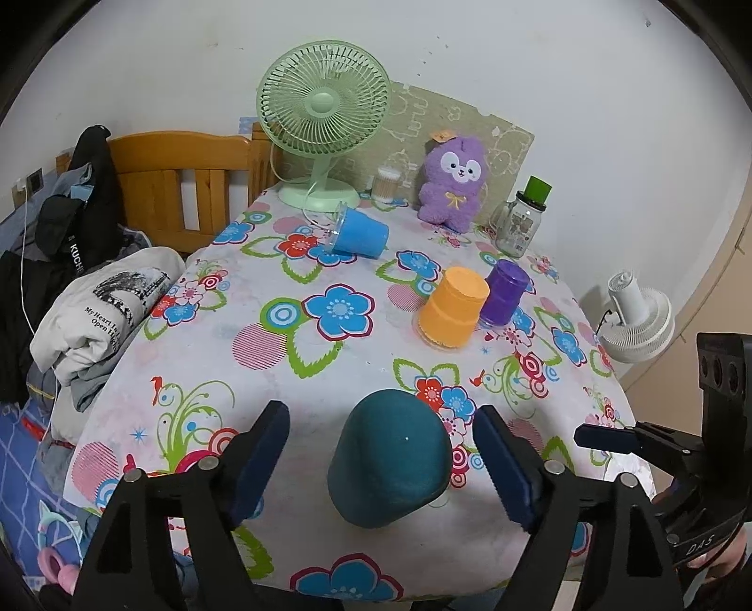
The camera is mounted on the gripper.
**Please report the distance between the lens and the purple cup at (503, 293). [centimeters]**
Somewhere near 35.3 centimeters.

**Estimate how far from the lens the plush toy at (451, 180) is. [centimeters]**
Depth: 53.0 centimeters.

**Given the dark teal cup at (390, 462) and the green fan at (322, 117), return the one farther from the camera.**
The green fan, by depth.

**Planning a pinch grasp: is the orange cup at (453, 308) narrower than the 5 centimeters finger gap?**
No.

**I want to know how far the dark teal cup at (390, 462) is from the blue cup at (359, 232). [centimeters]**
Estimated: 33.3 centimeters.

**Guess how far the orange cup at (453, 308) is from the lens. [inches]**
11.6 inches from the camera.

